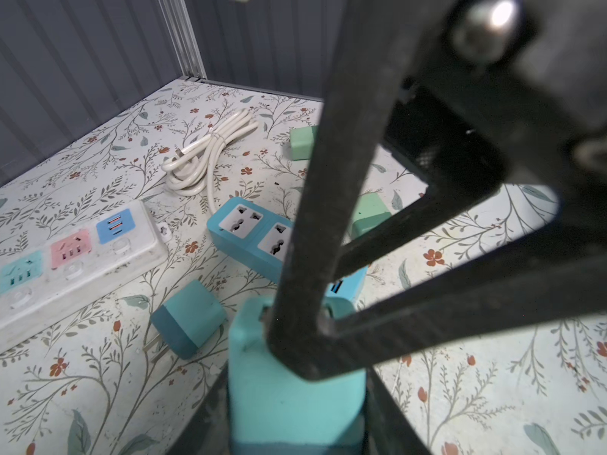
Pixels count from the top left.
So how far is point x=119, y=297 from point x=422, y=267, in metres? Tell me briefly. Somewhere around 0.293 m.
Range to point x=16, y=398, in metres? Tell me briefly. Roughly 0.192 m.
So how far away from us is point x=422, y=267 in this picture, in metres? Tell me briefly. Somewhere near 0.249 m.
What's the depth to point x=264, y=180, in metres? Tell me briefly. Estimated at 0.339 m.
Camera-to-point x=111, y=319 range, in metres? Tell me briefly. 0.229 m.
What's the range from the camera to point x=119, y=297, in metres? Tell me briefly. It's 0.242 m away.
